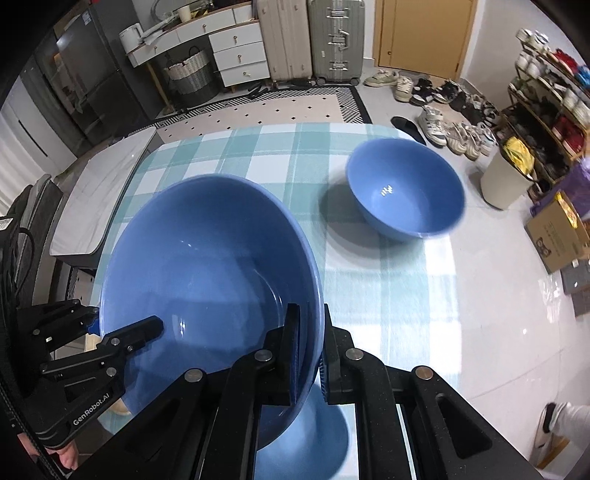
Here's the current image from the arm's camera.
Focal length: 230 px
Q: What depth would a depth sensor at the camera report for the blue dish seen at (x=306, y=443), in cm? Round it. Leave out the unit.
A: 20
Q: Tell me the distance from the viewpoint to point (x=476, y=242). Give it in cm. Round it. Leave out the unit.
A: 77
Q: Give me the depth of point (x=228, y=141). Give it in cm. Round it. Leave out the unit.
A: 44
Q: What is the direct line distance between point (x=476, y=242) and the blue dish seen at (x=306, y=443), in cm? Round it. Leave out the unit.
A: 97
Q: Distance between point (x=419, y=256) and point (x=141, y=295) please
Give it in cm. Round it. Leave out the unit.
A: 35
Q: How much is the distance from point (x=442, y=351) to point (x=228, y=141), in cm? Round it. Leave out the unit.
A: 56
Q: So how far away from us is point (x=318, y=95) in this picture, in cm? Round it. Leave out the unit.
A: 123
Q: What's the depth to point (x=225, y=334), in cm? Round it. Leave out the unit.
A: 17
